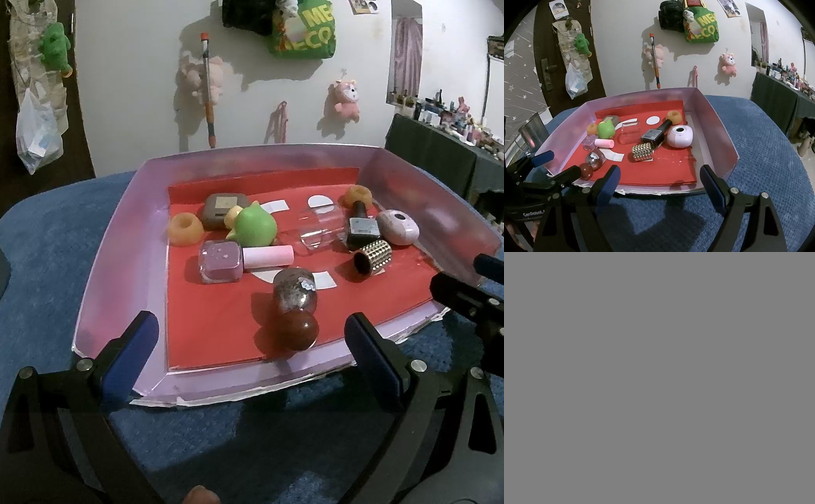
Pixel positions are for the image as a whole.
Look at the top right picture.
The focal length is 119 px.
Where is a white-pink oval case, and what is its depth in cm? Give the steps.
Position in the image: (679, 136)
Edges: (666, 136), (693, 136)
Apparent size = 693 − 666 = 27 px
Real size ≈ 4.5 cm
Distance from the camera = focal length × real size ÷ apparent size = 119 × 4.5 ÷ 27 = 19.8 cm
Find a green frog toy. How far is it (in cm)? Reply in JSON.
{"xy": [606, 129], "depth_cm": 23.1}
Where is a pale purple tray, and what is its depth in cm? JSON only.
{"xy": [708, 114], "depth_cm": 19.0}
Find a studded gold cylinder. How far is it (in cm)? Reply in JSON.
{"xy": [641, 152], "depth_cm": 18.0}
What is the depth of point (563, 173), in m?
0.100
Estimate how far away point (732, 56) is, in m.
0.839
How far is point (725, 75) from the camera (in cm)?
102.7
